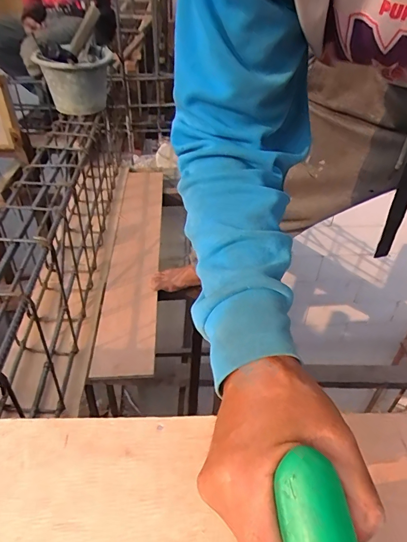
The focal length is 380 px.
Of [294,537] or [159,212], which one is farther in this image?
[159,212]

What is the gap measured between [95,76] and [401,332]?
2.32 metres

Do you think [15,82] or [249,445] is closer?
[249,445]

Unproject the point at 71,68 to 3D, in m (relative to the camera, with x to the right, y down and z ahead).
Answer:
(-0.424, -0.651, 1.239)

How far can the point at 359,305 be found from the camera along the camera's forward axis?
254.2 cm

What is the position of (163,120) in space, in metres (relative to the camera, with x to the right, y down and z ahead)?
(-0.194, -0.726, 1.851)

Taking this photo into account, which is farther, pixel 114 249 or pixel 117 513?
pixel 114 249

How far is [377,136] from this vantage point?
60.2 centimetres

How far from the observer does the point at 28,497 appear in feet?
1.00

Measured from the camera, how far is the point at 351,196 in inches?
26.94

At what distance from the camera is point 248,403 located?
0.696 feet

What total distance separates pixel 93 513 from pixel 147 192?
4.613 feet

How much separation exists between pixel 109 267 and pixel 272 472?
3.635ft

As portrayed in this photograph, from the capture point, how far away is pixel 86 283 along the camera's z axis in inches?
46.44

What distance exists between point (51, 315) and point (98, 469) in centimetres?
79.6

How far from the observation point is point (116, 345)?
0.99 metres

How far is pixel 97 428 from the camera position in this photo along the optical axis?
0.35 m

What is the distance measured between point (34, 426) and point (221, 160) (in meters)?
0.29

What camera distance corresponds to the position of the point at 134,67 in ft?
5.73

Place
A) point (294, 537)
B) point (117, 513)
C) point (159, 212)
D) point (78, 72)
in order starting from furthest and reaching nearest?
point (159, 212) > point (78, 72) > point (117, 513) > point (294, 537)

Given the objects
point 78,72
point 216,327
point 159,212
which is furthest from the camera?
point 159,212

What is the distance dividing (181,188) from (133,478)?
0.822ft

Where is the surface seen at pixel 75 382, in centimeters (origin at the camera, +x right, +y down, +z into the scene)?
(-29.3, 25.6, 88.2)
